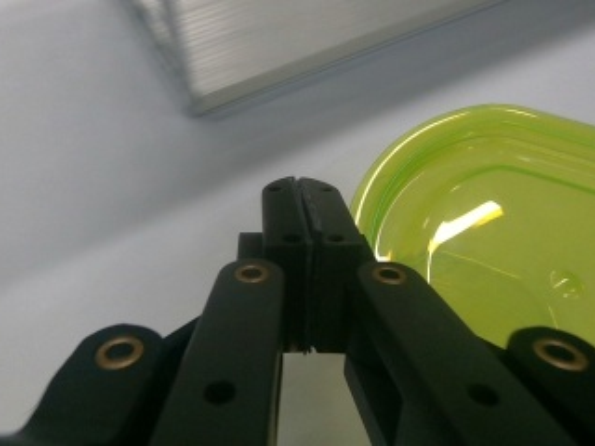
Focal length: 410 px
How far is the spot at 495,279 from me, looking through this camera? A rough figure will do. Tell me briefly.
16 centimetres, roughly.

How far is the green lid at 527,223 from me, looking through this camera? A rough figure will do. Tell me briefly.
17 centimetres, roughly.

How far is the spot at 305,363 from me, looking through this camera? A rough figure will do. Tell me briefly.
14 centimetres, roughly.

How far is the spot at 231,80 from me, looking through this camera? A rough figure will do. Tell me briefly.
19 centimetres, roughly.

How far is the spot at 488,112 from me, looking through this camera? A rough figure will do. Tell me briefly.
16 centimetres, roughly.

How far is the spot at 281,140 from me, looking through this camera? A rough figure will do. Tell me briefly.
19 centimetres, roughly.

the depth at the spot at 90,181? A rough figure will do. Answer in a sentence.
It's roughly 17 centimetres from the lens.

